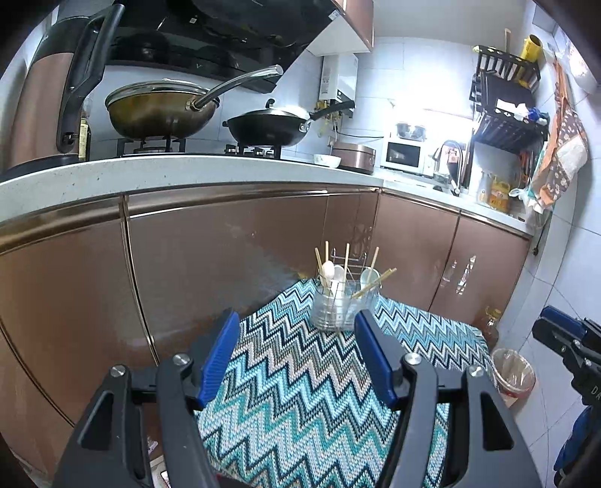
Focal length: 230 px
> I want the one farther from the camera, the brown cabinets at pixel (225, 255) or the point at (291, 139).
The point at (291, 139) is farther.
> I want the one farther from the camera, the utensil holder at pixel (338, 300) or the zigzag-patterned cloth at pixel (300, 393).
The utensil holder is farther.
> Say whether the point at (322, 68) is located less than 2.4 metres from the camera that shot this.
Yes
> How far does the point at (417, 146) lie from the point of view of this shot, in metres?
The depth is 1.391 metres.
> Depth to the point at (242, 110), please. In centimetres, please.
Looks like 95.3 centimetres.
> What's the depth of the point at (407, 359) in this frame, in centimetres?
Roughly 7.3 centimetres from the viewpoint.
